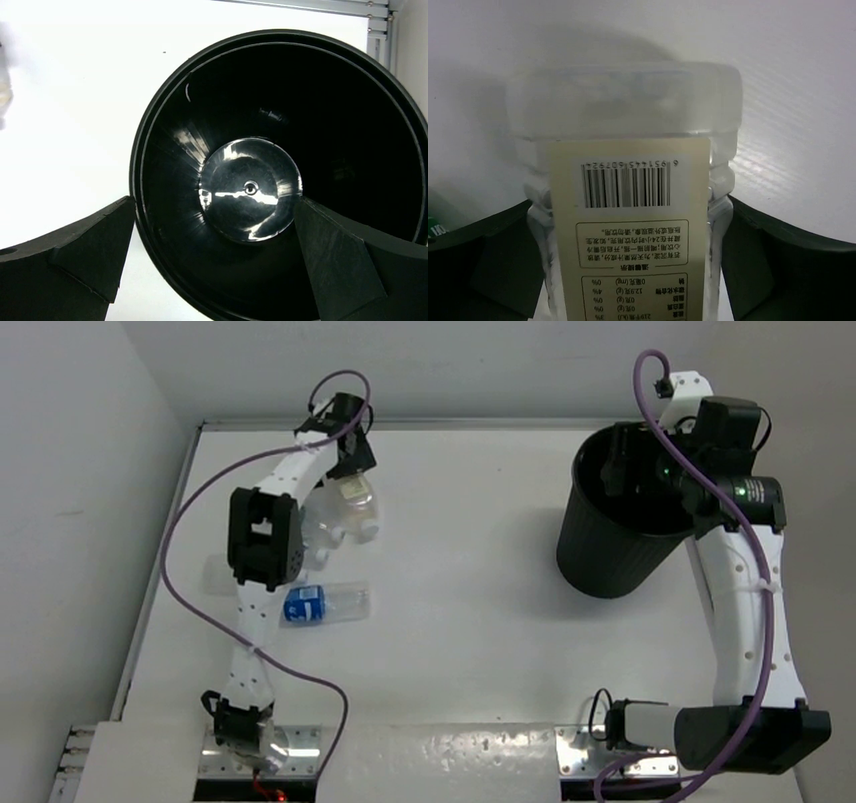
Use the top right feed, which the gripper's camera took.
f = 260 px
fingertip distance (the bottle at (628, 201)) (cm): 6.7
